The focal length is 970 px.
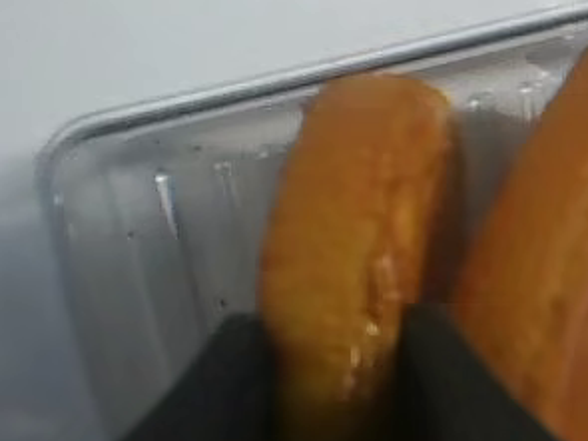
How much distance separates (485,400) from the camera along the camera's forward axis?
0.09 m

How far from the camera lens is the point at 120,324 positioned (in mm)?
195

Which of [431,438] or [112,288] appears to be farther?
[112,288]

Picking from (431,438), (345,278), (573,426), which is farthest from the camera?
(573,426)

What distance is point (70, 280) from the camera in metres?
0.19

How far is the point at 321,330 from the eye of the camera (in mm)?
109

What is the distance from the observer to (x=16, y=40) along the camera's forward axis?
0.18m

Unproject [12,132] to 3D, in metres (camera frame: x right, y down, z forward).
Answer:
(-0.053, -0.017, 0.186)

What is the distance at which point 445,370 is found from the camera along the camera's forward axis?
3.91 inches

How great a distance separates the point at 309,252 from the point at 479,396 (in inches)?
1.13

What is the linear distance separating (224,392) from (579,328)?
0.06 m

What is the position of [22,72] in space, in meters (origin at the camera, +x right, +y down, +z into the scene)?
(-0.051, -0.028, 0.185)

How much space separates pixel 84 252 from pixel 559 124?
96 millimetres

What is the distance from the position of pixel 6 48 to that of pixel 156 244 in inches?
1.82

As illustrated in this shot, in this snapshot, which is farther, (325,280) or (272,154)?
(272,154)

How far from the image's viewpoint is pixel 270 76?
0.626ft

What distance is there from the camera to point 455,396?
93 millimetres

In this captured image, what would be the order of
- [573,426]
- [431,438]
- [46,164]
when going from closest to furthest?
1. [431,438]
2. [573,426]
3. [46,164]

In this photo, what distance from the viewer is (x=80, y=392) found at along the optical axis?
0.20 metres

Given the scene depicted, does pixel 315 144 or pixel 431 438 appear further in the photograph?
pixel 315 144

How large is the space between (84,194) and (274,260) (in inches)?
3.29

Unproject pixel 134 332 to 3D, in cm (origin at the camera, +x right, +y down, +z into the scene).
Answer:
(-3.2, 2.2, 19.6)

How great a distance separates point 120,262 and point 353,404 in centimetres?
9.4
